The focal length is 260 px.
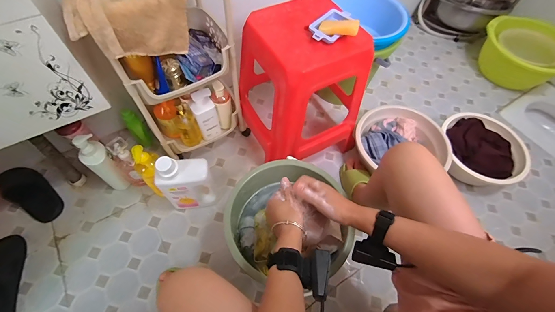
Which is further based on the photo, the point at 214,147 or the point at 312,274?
the point at 214,147

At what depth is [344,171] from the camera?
1.007 meters

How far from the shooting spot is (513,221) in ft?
3.119

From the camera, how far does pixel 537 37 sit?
1242 millimetres

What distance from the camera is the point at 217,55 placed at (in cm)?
80.9

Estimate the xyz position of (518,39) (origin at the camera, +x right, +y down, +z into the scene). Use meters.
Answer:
(1.155, -0.561, 1.259)

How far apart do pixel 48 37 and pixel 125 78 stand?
6.05 inches

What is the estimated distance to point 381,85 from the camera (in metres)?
1.279

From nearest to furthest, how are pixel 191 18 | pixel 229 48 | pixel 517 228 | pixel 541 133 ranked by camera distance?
pixel 229 48 < pixel 191 18 < pixel 517 228 < pixel 541 133

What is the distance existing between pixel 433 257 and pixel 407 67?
1225 millimetres

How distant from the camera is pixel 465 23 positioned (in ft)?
4.537

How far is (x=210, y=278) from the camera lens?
0.388m

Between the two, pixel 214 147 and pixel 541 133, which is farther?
pixel 541 133

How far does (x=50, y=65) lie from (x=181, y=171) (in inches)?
14.46

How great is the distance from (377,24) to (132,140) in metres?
1.124

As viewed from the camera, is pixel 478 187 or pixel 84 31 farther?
pixel 478 187

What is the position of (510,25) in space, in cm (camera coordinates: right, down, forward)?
(112.4, -63.1, 126.7)

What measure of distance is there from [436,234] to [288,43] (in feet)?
1.850

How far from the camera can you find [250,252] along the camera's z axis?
691mm

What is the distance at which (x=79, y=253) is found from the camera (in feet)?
2.753

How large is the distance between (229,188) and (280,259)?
0.622m

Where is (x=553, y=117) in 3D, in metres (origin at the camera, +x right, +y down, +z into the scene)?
(1.328, -0.184, 1.262)

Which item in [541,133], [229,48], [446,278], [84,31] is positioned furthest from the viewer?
[541,133]
